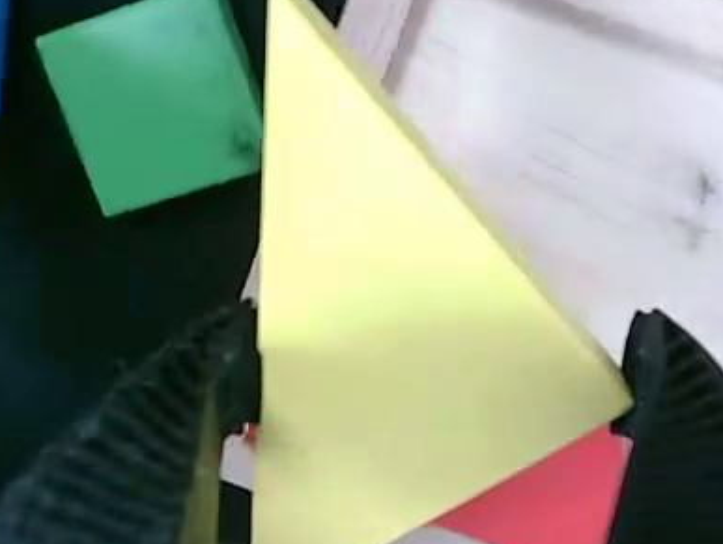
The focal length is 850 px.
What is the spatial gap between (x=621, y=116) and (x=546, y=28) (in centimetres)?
2.0

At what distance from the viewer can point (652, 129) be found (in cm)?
14.8

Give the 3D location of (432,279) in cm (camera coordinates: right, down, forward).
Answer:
(0.9, 0.1, 11.3)

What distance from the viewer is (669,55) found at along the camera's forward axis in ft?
0.470

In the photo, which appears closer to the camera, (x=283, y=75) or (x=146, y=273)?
(x=283, y=75)

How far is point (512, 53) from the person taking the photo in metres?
0.147

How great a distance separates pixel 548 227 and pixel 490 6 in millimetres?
41

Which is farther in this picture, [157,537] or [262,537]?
[262,537]

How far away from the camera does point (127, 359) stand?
177mm

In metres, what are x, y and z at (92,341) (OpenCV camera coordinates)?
(-0.055, 0.014, 0.176)

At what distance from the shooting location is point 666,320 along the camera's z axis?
0.122m

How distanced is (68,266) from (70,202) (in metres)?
0.013

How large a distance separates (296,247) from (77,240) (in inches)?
2.88

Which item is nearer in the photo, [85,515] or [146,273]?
[85,515]

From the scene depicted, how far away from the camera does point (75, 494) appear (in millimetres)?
90

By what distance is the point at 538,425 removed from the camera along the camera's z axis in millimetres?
118

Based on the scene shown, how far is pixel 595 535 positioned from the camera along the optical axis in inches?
6.69
